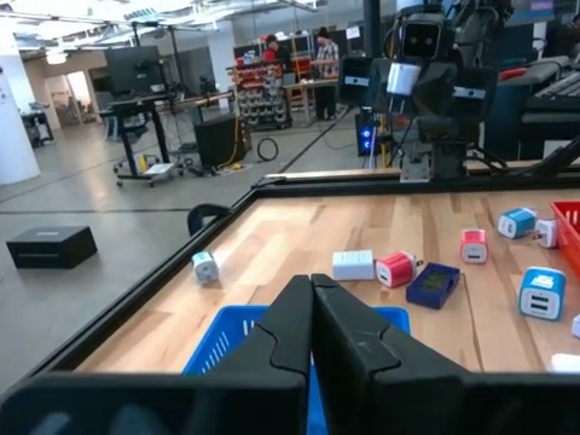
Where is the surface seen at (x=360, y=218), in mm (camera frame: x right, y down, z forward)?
(114, 1, 640)

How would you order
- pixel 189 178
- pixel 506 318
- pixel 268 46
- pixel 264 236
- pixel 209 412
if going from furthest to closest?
pixel 268 46 > pixel 189 178 > pixel 264 236 > pixel 506 318 > pixel 209 412

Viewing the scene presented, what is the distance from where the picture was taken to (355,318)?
0.077 meters

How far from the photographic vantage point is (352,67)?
0.515m

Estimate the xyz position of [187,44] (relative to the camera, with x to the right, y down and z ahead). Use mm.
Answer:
(-1247, -2112, 4718)

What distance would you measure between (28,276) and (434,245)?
2838mm

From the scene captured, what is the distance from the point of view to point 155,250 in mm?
2634

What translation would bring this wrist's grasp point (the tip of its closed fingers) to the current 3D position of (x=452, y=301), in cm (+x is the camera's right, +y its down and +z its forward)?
(15.8, 6.5, 29.1)

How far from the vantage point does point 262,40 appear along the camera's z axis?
4.633m

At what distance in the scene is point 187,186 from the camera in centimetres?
390.1

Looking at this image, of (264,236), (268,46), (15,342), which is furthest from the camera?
(268,46)

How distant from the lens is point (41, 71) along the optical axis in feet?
15.840

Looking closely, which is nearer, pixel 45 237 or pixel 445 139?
pixel 445 139

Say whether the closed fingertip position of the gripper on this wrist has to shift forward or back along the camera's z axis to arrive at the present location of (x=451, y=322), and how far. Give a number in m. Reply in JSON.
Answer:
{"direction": "forward", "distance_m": 0.261}

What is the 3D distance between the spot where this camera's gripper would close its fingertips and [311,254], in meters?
0.434

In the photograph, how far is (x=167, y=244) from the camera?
2.719 meters

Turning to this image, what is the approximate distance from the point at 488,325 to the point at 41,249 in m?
2.951

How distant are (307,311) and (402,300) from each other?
35.7cm

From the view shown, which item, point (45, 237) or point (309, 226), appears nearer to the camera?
point (309, 226)

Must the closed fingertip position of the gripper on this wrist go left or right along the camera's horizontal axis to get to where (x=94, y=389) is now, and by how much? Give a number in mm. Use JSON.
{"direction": "left", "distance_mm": 23}

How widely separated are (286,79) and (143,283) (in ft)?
15.266

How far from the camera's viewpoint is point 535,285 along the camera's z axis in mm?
357

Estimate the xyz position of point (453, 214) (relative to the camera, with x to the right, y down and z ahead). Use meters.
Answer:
(0.247, -0.004, 0.601)

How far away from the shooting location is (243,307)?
331mm

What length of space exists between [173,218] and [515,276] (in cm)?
304.0

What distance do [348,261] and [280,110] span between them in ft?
15.197
